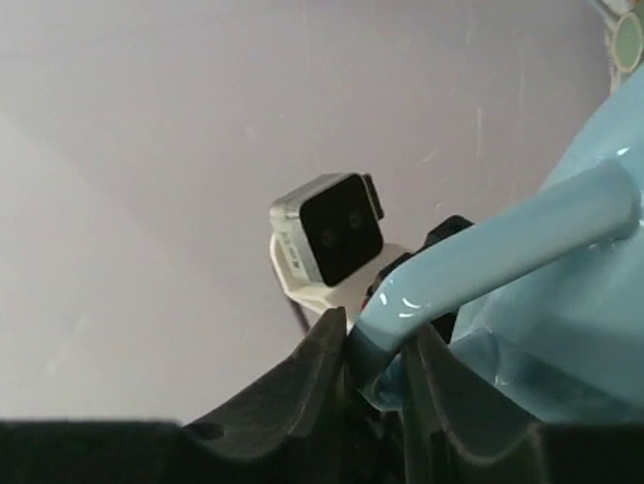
**Work out which of the point at (x=332, y=369) and the point at (x=215, y=313) is closer to the camera.**
It looks like the point at (x=332, y=369) is nearer.

**If you stretched a string from the point at (x=242, y=289) straight to the point at (x=332, y=369), how long would it be?**
That's roughly 63.6 cm.

**I'm checking: the point at (x=54, y=364) further than 50 cm from the camera? Return a boolean.**
True

**Along the viewing direction, how far away is the point at (x=66, y=35)?**
68.2 cm, roughly.

**How far off is the point at (x=527, y=81) from whoever took this picture?**
Around 68.2 cm.

**Measure how far the point at (x=194, y=323) and the point at (x=66, y=35) are from each other.**
Around 35.8 cm, point to point.

**how far apart the point at (x=54, y=364) and the point at (x=215, y=313)**
Looks like 20.7 cm.

**Along the viewing direction, how far away is the point at (x=194, y=323)?**
The depth is 74.1 cm.

